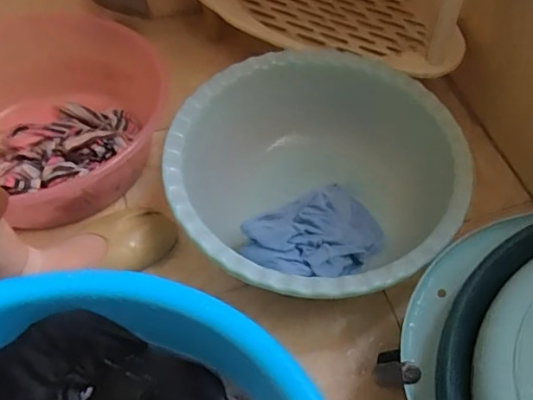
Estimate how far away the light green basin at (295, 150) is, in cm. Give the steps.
Opposite edges: (161, 174), (473, 174)
Physical size ≈ 43.4 cm
Size in pixels = 473 - 161 = 312 px
Focal length ≈ 510 px
Depth = focal length · physical size / size in pixels = 510 · 43.4 / 312 = 70.9 cm
